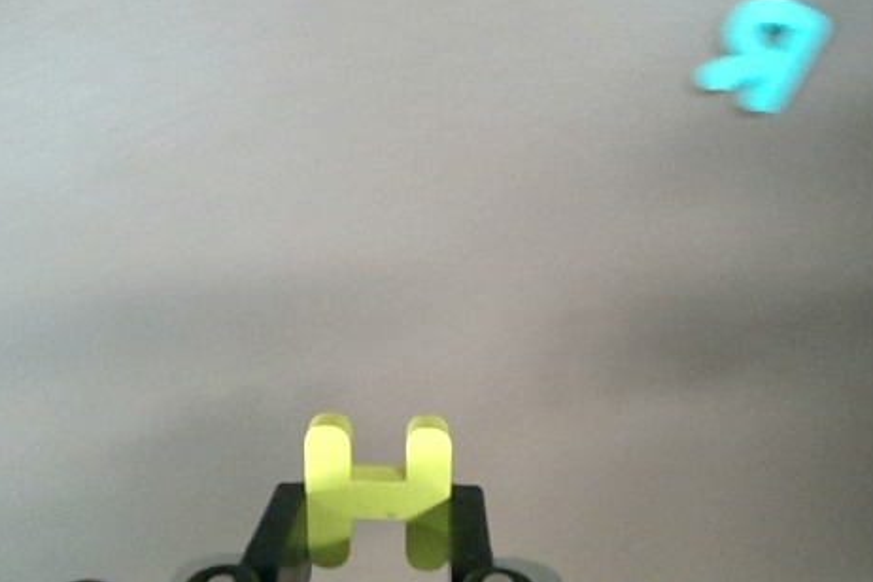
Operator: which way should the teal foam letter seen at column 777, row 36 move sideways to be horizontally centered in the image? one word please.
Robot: left
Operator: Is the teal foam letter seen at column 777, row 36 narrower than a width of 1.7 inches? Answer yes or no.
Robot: yes
